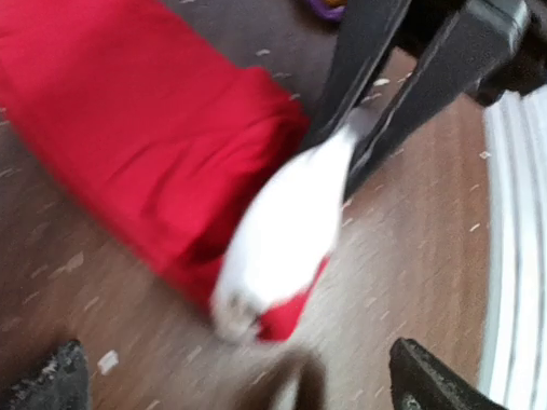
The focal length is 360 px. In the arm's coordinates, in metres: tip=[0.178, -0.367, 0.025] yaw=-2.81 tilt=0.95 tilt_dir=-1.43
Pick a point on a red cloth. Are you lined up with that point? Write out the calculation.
Red cloth: at (163, 135)
Going straight down, the gripper lands at: (227, 363)
Error right in the picture ≈ -0.028 m
Error up in the picture ≈ 0.076 m
Picture right, in the arm's axes = (cos(yaw), sin(yaw)) = (cos(-2.81), sin(-2.81)) = (-0.946, -0.326)
Picture up, in the arm's axes = (-sin(yaw), cos(yaw)) = (0.326, -0.946)
Move = error right * picture right + error up * picture up = -0.028 * (-0.946, -0.326) + 0.076 * (0.326, -0.946) = (0.051, -0.063) m
Goal = tip + move = (0.178, -0.367) + (0.051, -0.063) = (0.229, -0.430) m
Distance to move = sqrt(0.051^2 + (-0.063)^2) = 0.081 m
Lined up (within 0.02 m)? 0.081 >= 0.02, so no
